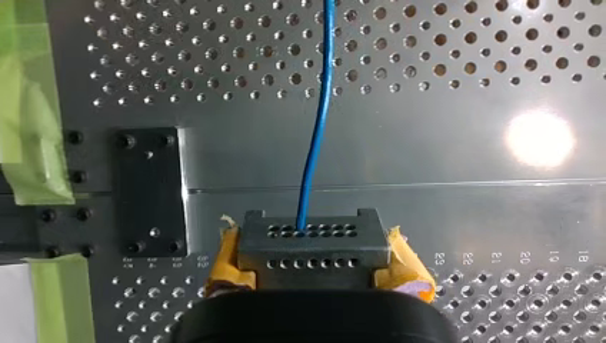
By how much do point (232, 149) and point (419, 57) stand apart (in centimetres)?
14.9

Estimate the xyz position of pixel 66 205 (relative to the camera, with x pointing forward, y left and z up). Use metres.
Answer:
(0.340, 0.187, -0.017)

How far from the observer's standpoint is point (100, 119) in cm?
32.7

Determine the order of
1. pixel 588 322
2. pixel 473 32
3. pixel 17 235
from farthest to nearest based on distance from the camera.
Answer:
pixel 17 235, pixel 588 322, pixel 473 32

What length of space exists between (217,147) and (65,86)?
0.409ft

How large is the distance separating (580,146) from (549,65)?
0.197 feet

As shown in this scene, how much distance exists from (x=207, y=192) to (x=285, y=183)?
61mm

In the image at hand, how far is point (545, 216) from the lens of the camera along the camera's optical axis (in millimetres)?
306

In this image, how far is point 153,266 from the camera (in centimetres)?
34.0

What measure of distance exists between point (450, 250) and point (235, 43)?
21.7 cm

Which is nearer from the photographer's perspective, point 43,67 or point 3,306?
point 43,67

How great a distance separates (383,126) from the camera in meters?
0.31

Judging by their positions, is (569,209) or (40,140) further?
(40,140)

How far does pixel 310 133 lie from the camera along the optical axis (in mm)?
313

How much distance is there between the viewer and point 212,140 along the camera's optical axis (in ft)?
1.05

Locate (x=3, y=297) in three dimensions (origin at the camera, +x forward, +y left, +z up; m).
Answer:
(0.357, 0.250, -0.095)

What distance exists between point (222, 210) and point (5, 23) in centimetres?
21.6

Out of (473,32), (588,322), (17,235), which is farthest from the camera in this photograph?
(17,235)

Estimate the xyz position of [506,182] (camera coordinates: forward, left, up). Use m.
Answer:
(0.305, -0.142, 0.001)

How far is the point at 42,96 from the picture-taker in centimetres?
32.7

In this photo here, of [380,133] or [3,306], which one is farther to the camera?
[3,306]

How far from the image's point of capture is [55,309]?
0.35 m

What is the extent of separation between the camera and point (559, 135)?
0.974 feet
